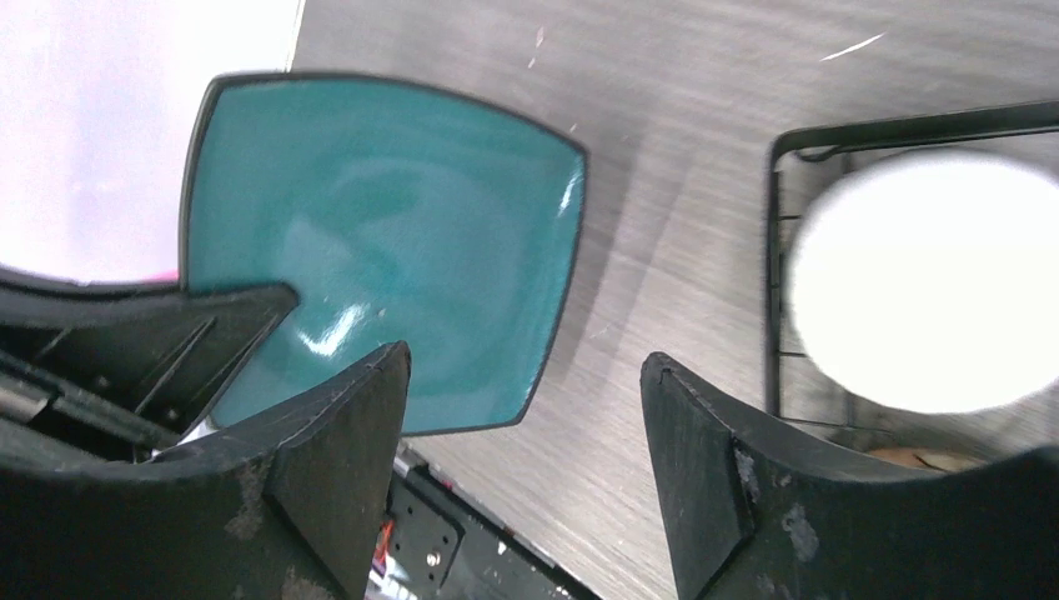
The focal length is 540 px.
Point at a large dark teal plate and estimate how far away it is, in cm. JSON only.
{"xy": [384, 194], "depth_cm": 24.6}
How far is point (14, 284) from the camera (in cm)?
20.9
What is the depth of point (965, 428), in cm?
25.7
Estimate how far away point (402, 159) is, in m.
0.24
